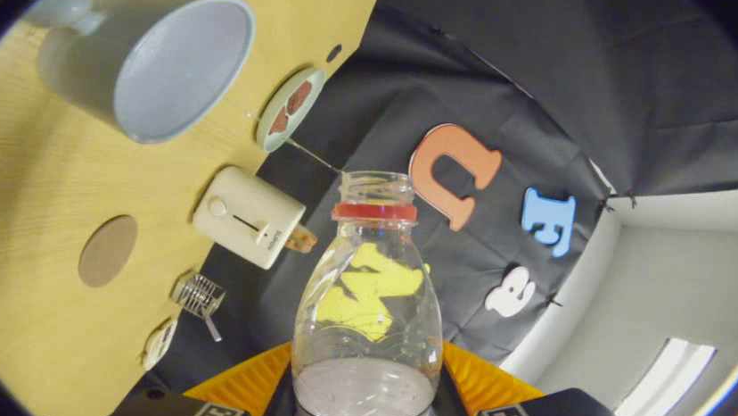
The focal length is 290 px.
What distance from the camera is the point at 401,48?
2.626ft

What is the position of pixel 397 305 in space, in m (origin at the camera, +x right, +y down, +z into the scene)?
(0.010, 0.038, 0.095)

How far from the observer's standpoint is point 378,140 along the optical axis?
827 mm

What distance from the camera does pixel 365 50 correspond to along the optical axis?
785mm

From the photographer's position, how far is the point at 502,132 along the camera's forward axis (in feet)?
3.06

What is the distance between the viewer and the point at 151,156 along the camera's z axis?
0.22 metres

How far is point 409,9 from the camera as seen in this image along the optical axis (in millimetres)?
716

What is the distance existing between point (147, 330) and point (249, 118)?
520 millimetres

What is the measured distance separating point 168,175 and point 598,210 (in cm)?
167.6

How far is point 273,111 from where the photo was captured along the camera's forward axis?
1.415 ft

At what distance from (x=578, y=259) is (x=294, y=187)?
1.37 meters

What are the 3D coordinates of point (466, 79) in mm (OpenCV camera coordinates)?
(328, -503, 862)

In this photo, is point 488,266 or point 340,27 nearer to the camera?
point 340,27

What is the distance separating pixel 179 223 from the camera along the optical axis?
1.279ft

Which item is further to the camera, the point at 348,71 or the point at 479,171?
the point at 479,171

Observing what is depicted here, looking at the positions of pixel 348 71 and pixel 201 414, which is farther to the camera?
pixel 348 71

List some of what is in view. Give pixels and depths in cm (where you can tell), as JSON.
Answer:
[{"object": "plate", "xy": [291, 109], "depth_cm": 54.6}, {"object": "counter", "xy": [27, 187]}]

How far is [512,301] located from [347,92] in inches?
43.88
